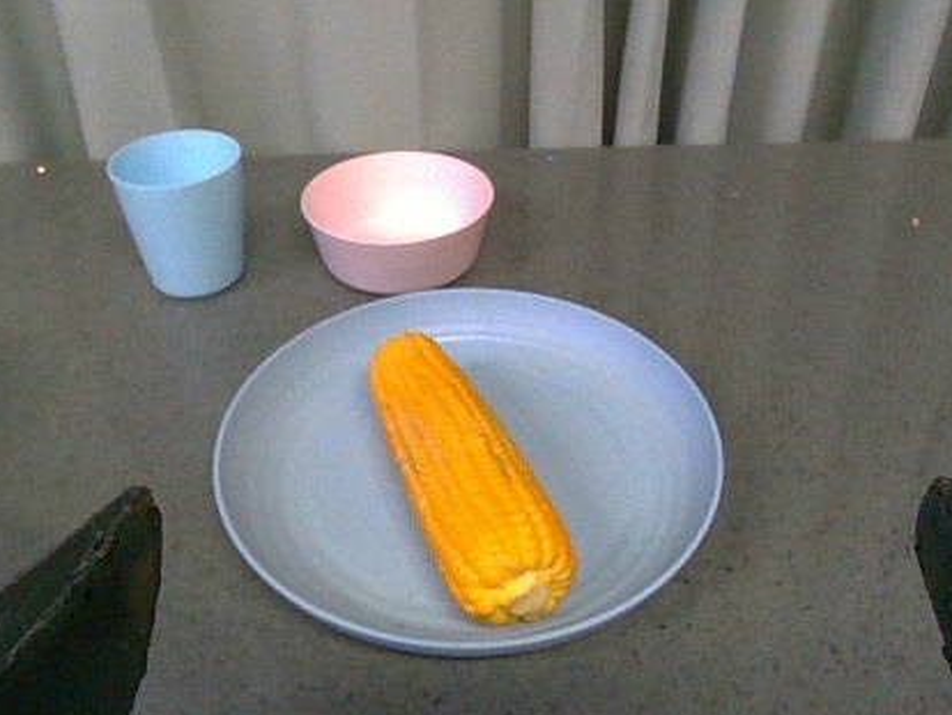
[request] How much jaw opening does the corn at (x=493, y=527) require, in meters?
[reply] I'd estimate 0.049 m.
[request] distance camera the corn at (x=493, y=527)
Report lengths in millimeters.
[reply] Somewhere near 346 mm.
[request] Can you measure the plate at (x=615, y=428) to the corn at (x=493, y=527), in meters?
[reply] Roughly 0.122 m in a straight line.
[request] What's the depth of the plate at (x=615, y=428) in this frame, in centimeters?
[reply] Roughly 44.7 cm from the viewpoint.
